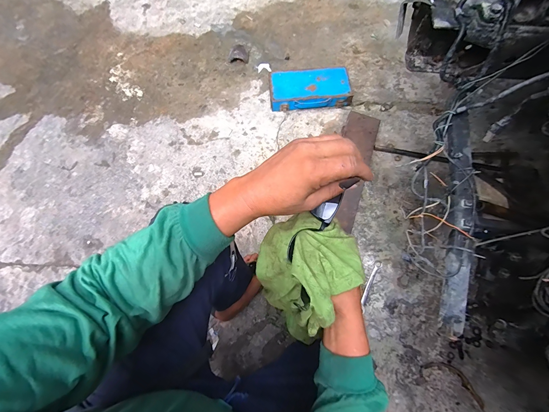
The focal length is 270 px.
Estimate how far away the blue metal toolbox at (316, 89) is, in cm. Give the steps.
Edges: (270, 92), (350, 86)
True size ≈ 31.2 cm
Apparent size = √((350 - 270)² + (92 - 86)²) = 80 px
Depth = focal length × true size / apparent size = 270 × 31.2 / 80 = 105.3 cm
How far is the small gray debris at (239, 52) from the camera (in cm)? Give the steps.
Edges: (228, 55), (249, 55)
True size ≈ 8.4 cm
Apparent size = 249 - 228 = 21 px
Depth = focal length × true size / apparent size = 270 × 8.4 / 21 = 108.0 cm
